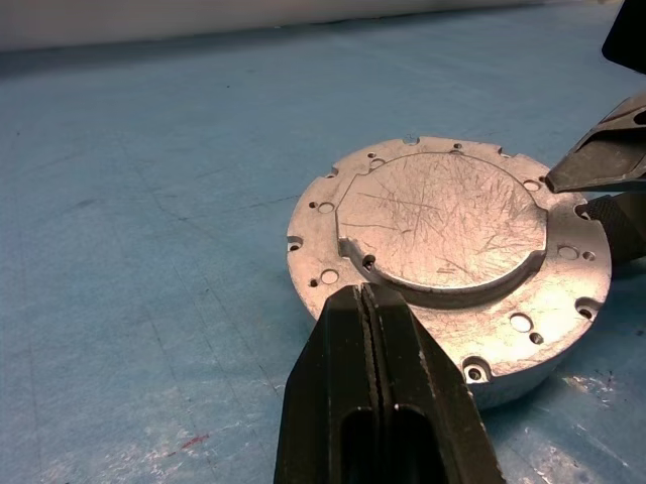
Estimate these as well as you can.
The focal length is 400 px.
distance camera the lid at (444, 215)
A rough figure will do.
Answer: 0.12 meters
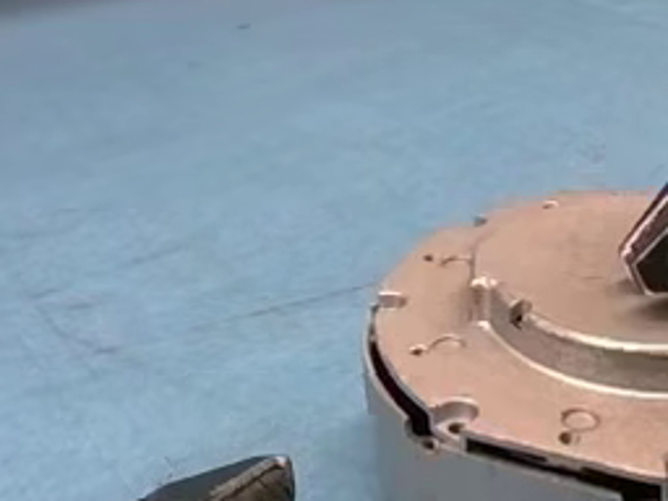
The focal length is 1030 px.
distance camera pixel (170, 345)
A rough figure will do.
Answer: 0.25 meters
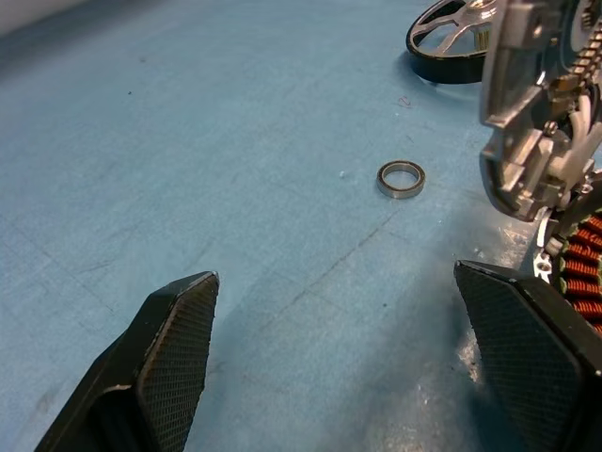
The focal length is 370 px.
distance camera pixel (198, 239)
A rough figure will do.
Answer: 0.17 meters
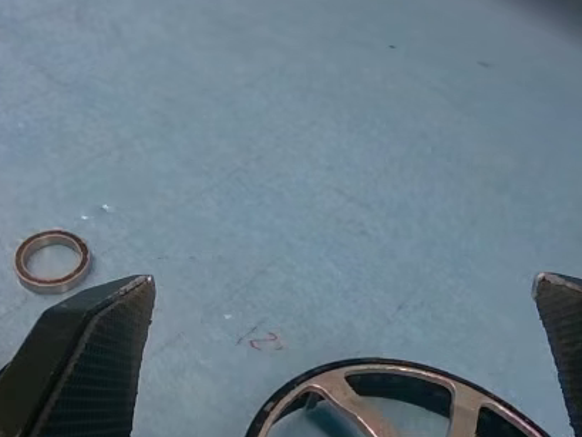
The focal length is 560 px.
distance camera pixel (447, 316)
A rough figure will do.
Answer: 0.19 meters
